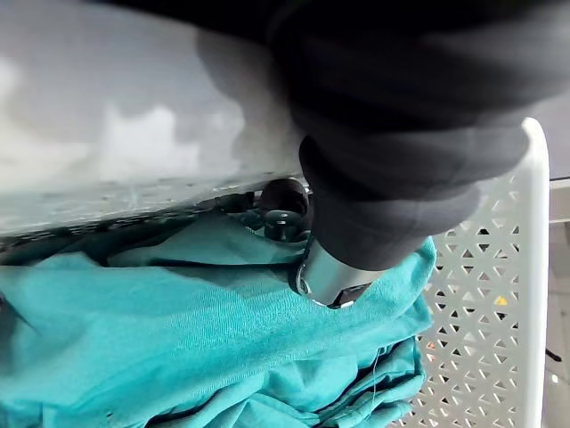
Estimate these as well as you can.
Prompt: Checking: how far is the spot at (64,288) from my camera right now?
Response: Estimated at 0.088 m.

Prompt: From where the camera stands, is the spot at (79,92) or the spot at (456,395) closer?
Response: The spot at (79,92) is the nearer one.

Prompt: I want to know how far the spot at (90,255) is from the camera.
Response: Estimated at 0.101 m.

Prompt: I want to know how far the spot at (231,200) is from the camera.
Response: Estimated at 0.107 m.

